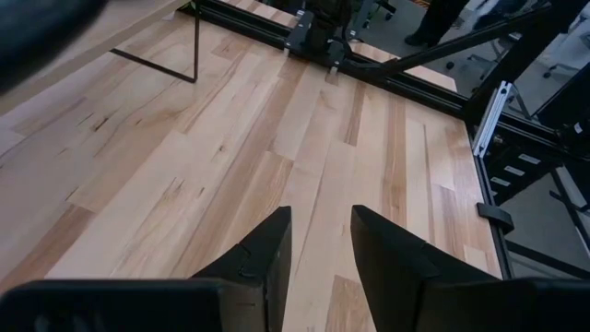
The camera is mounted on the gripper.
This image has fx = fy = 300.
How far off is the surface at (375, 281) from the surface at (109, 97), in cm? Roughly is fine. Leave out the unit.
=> 47
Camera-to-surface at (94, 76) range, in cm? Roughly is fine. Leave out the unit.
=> 45
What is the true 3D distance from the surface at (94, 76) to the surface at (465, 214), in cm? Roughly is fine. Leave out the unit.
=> 61
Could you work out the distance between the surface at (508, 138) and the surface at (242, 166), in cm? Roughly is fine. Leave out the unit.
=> 60
